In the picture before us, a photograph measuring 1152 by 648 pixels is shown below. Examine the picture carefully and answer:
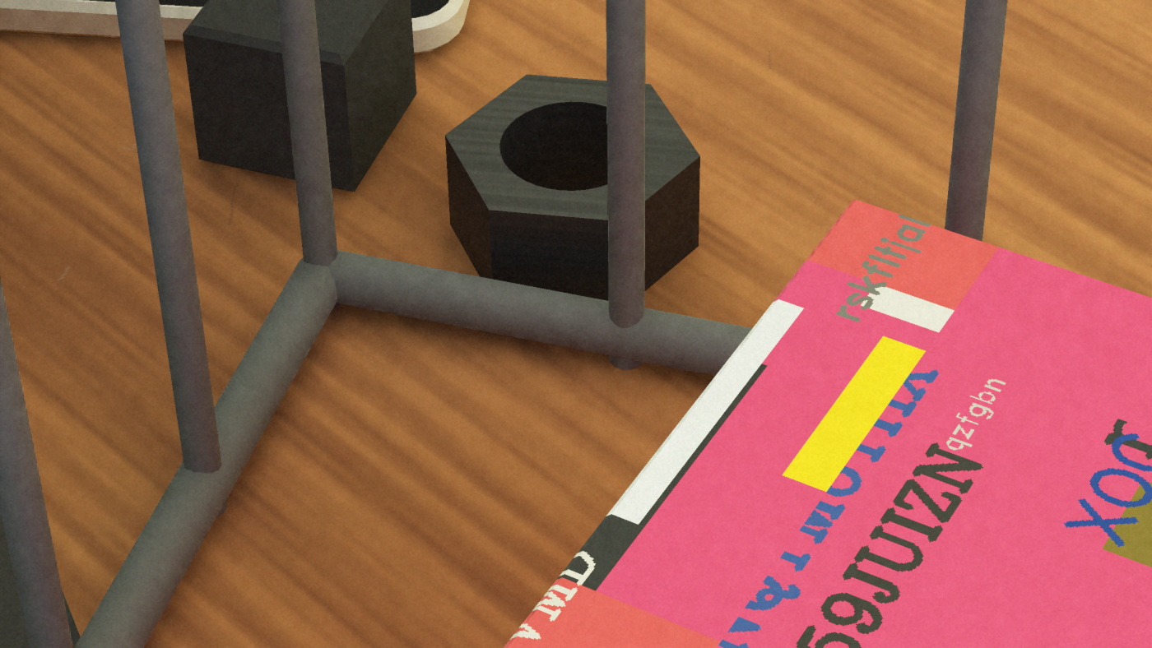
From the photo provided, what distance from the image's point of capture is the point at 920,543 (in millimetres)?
340

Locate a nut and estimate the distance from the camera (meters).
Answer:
(564, 156), 0.503 meters

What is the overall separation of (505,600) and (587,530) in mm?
19

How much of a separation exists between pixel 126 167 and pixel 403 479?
98 millimetres

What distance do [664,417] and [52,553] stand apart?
11.8 centimetres

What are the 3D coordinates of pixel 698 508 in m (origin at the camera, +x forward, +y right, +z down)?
(0.345, 0.015, 0.023)

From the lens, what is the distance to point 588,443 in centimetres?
46.0

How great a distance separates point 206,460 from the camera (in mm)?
439

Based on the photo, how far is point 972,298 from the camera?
0.373 metres

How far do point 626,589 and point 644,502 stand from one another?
1.5 centimetres

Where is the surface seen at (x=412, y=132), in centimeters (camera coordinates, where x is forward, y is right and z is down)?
(52.3, -3.0, -3.5)

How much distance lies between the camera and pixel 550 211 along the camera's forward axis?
47.2cm

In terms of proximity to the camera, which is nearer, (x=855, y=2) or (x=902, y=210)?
(x=902, y=210)

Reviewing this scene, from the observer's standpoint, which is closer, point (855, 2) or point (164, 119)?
point (164, 119)

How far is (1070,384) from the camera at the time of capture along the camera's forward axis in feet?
1.183

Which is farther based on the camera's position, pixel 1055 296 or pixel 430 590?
pixel 430 590

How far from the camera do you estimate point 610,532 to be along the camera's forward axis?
0.342 meters

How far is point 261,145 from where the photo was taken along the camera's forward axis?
20.00 inches
